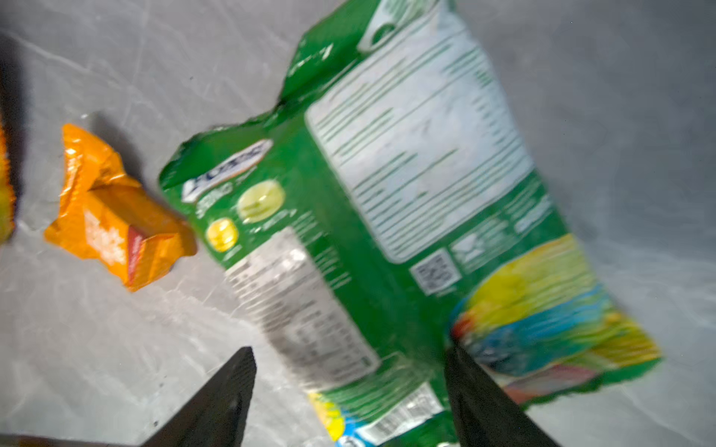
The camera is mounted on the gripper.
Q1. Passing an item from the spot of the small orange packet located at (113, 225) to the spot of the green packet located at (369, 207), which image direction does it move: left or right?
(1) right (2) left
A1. 1

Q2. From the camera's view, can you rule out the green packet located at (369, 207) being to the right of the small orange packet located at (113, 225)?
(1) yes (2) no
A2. 2

